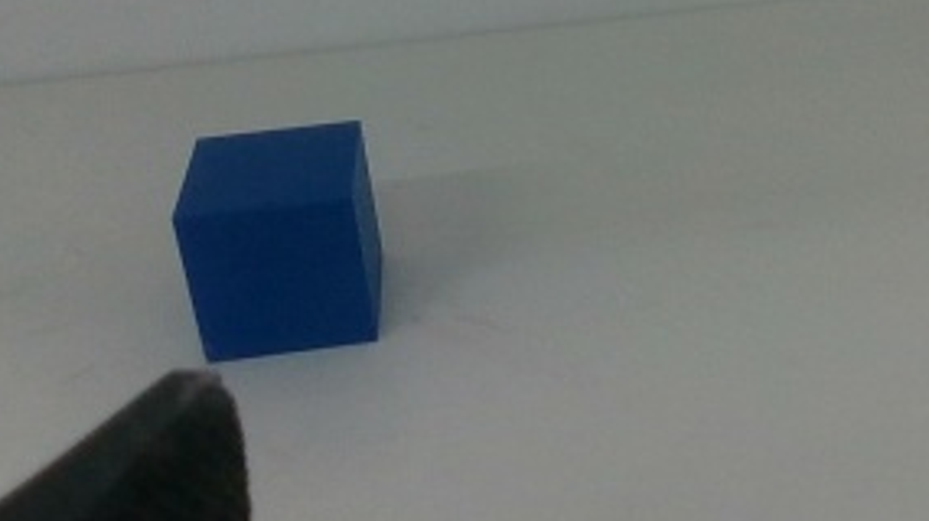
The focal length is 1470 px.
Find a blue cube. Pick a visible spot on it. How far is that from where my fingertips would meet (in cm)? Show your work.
Where the fingertips would meet: at (685, 482), depth ≈ 11.9 cm
Blue cube: at (272, 210), depth ≈ 42.8 cm
Ahead = object depth − fingertip depth = 42.8 − 11.9 = 30.9 cm
Right of the fingertips ≈ -10.1 cm
Down from the fingertips ≈ 0.4 cm
Straight-line distance = √(ahead² + right² + down²) = √(30.9² + (-10.1)² + 0.4²) = 32.5 cm
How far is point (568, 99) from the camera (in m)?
0.602
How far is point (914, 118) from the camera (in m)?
0.565
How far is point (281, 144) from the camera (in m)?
0.464
